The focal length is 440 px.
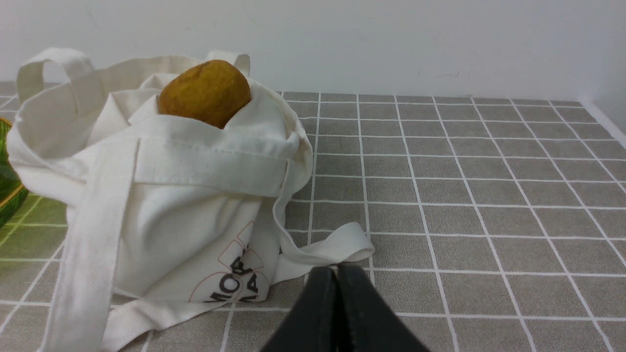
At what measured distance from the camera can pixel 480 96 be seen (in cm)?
58.1

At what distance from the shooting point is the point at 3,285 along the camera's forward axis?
0.32 metres

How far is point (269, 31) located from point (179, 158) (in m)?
0.36

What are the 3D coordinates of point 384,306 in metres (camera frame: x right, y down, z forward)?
(0.013, 0.025, 0.092)

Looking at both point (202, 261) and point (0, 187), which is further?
point (0, 187)

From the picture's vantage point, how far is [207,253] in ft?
0.85

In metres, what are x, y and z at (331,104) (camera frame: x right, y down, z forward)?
(0.011, -0.101, 0.563)

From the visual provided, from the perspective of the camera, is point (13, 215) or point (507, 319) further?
point (13, 215)

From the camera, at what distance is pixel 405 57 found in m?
0.55

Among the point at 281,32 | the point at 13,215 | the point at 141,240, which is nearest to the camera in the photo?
the point at 141,240

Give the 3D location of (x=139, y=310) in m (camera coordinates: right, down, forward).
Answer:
(-0.117, 0.081, 0.285)

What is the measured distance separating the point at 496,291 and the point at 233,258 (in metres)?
0.19

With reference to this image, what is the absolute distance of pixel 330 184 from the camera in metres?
0.43

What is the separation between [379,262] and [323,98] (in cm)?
29.5

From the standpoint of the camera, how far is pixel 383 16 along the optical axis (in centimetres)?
52.4

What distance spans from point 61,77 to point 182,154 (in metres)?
0.47

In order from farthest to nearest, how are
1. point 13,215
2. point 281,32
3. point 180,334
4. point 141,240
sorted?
point 281,32 > point 13,215 > point 180,334 > point 141,240

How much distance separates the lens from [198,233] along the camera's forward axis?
24.2cm

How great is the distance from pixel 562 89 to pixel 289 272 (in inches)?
17.84

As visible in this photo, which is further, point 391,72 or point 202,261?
point 391,72

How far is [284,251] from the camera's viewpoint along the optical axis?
31.2 centimetres

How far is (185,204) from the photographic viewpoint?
0.764 feet

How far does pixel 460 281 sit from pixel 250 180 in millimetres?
174
